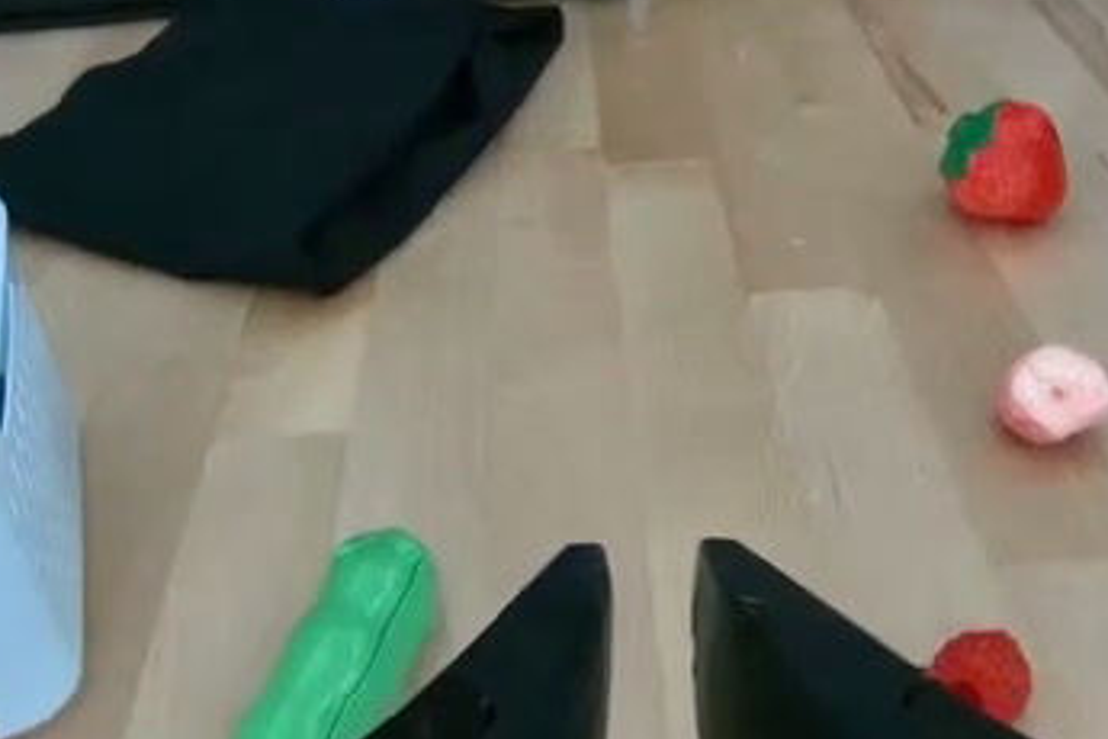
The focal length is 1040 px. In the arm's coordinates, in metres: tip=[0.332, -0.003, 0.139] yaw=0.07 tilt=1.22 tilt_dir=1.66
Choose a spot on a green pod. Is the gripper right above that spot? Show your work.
Green pod: at (335, 660)
Spot straight below the gripper: below the image
Offset right in the image ~ -0.071 m
Offset up in the image ~ 0.079 m
Image right, in the arm's axes = (cos(yaw), sin(yaw)) = (cos(0.07), sin(0.07)) = (0.998, 0.070)
Image up, in the arm's axes = (-sin(yaw), cos(yaw)) = (-0.070, 0.998)
Move = offset right * image right + offset up * image up = -0.071 * (0.998, 0.070) + 0.079 * (-0.070, 0.998) = (-0.076, 0.074) m
Target = tip + move = (0.332, -0.003) + (-0.076, 0.074) = (0.256, 0.071) m
Length of the move = sqrt((-0.076)**2 + 0.074**2) = 0.106 m
Lined up (within 0.02 m)? 0.106 >= 0.02, so no
